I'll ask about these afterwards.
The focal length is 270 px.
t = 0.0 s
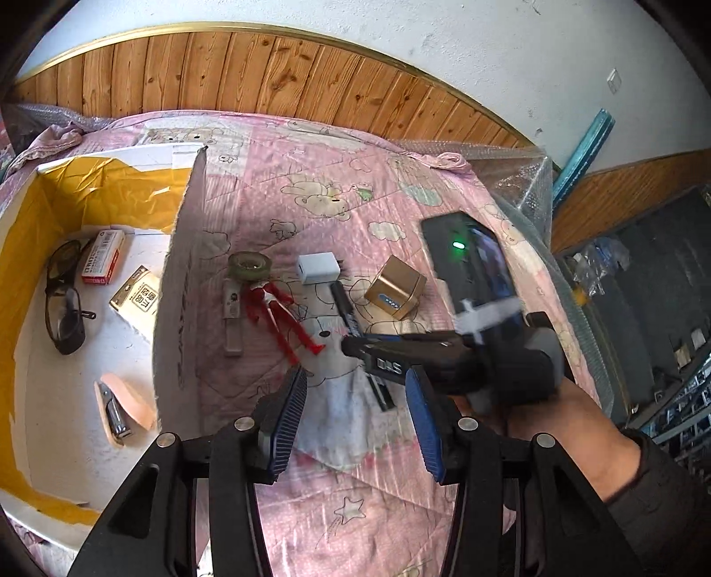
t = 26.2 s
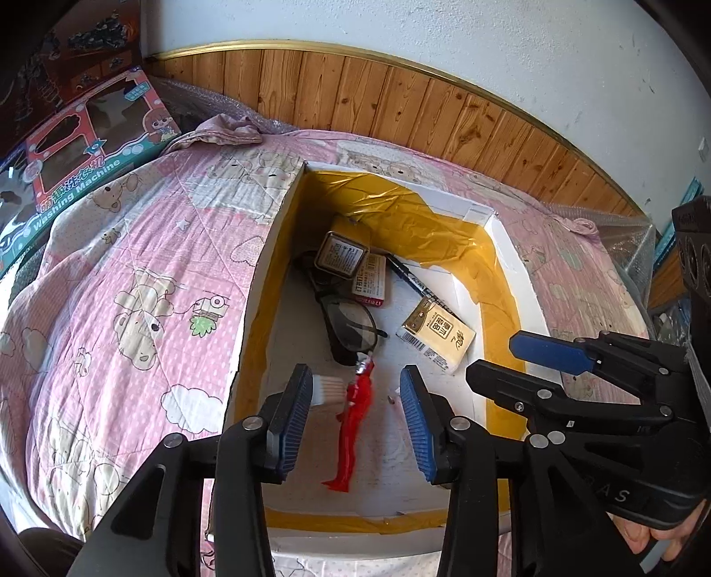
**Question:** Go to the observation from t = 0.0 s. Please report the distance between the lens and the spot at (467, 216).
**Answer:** 14.1 cm.

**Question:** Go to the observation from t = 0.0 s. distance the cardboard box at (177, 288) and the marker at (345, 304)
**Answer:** 18.0 cm.

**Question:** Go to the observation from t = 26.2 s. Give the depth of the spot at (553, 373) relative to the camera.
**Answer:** 15.9 cm.

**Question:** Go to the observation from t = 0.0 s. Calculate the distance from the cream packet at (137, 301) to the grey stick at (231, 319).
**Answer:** 9.7 cm.

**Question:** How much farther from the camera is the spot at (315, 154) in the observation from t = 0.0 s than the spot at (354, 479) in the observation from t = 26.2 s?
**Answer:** 27.4 cm.

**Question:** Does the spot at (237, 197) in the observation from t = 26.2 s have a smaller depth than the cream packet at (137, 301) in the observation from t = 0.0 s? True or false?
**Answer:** False.

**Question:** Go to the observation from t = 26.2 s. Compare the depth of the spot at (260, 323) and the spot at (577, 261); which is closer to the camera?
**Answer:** The spot at (260, 323).

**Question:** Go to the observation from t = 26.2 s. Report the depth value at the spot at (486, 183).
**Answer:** 59.3 cm.

